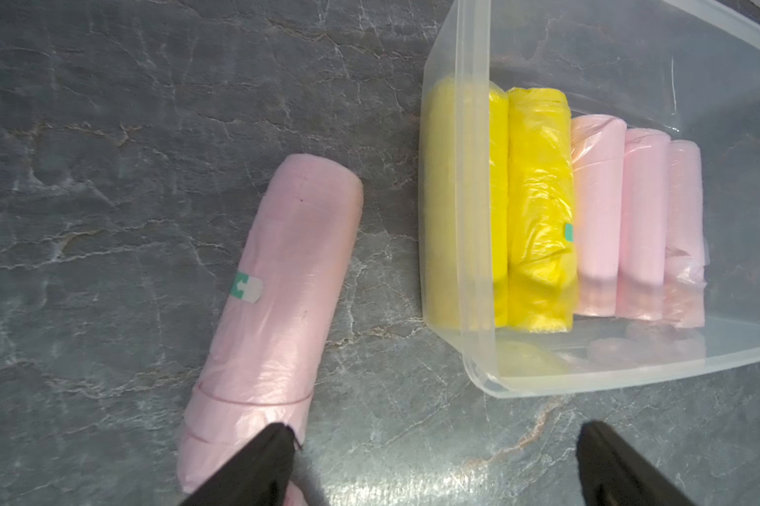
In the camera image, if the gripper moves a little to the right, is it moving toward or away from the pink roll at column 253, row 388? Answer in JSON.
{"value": "away from"}
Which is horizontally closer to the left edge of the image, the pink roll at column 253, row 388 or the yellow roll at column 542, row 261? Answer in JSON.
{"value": "the pink roll"}
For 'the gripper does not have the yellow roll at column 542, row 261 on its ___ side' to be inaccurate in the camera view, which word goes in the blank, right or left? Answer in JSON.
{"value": "right"}
